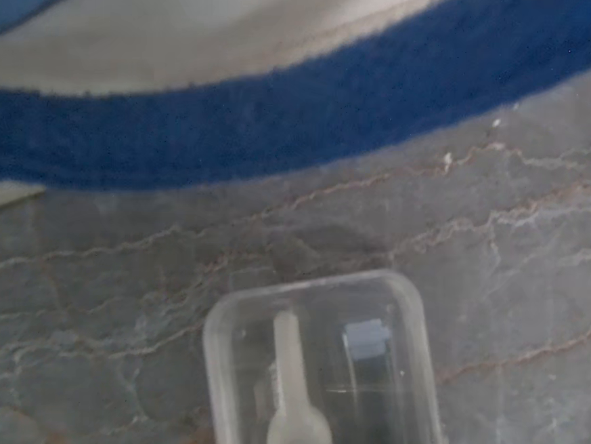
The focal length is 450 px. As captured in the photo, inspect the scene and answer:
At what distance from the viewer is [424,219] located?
10.3 centimetres

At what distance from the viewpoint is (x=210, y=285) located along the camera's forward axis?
9.8 centimetres

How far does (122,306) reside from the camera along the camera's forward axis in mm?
96

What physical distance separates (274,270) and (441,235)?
3.9cm

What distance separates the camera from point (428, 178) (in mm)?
105

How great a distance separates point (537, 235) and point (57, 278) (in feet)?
0.349

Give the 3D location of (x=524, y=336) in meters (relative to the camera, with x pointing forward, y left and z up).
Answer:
(0.100, -0.053, -0.025)

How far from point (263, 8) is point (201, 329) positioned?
63 mm

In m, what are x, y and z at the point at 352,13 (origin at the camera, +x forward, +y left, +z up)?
(0.107, -0.013, 0.042)

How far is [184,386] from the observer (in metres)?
0.094

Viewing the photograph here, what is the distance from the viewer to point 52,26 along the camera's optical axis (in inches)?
3.31

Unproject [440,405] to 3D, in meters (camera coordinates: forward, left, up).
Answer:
(0.096, -0.033, -0.039)

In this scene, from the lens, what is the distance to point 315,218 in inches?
4.01

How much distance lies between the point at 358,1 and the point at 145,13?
45 millimetres

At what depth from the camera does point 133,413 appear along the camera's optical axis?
9.3 cm

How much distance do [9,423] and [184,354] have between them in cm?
3.7

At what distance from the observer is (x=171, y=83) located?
103mm
